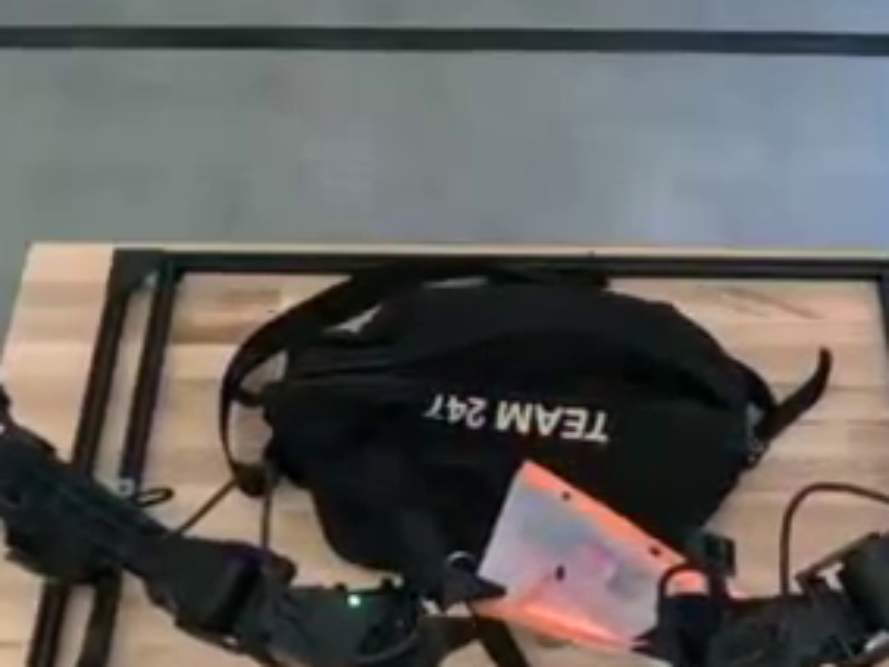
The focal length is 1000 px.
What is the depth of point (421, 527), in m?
0.809
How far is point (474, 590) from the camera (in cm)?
85.4
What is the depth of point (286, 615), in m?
0.718
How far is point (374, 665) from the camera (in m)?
0.805
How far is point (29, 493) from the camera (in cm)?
68.3
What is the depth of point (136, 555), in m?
0.734
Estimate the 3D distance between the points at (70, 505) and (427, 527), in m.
0.266
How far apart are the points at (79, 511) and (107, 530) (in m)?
0.025
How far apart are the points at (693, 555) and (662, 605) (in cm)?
7.0
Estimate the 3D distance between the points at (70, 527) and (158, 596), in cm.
9.5
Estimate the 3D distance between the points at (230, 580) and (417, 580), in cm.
14.5
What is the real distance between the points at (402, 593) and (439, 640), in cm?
6.3
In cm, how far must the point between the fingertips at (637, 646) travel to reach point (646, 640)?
2.0
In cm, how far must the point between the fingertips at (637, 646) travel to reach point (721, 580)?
10.5
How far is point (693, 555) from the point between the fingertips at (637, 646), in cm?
11.3
